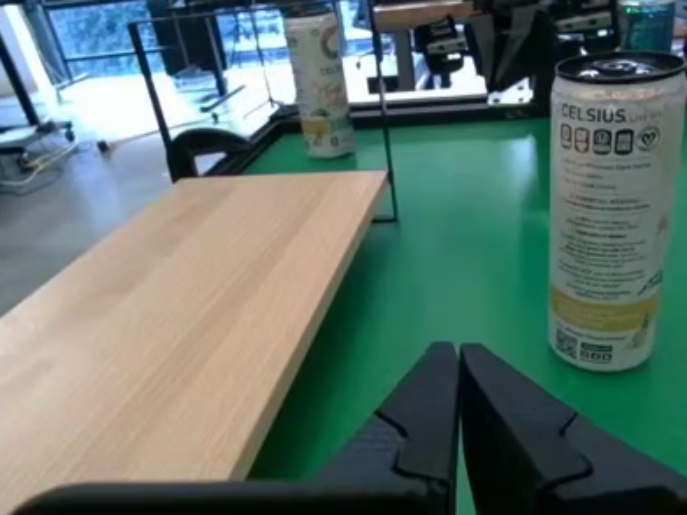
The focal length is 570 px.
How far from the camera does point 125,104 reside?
4.773 m

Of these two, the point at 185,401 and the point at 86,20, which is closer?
the point at 185,401

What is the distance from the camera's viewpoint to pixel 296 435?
311 millimetres

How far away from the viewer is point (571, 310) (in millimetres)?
291

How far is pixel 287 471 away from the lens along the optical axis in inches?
11.40

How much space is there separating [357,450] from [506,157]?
1.980ft

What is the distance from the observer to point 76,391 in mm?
291

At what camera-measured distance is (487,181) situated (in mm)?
573

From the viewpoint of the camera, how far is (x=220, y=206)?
482mm

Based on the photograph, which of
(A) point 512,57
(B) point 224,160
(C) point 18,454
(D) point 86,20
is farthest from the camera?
(D) point 86,20

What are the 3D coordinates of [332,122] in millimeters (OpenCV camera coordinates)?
(-10, -162, 689)

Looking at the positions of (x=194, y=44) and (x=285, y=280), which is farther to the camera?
(x=194, y=44)

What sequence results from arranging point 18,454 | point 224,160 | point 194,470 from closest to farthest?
1. point 194,470
2. point 18,454
3. point 224,160

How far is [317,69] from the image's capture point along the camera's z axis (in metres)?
0.654

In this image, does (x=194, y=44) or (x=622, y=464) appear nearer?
(x=622, y=464)

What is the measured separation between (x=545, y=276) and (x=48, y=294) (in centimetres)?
33.9

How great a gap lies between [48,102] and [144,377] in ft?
16.879

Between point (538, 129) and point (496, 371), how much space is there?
66.9 centimetres

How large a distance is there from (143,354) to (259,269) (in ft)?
0.304

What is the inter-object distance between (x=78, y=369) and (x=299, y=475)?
0.418 feet

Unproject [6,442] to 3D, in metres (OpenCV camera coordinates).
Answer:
(-0.149, 0.083, 0.267)

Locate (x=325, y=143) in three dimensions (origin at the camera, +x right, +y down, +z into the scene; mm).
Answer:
(-19, -139, 701)

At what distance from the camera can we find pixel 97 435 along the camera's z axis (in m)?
0.261
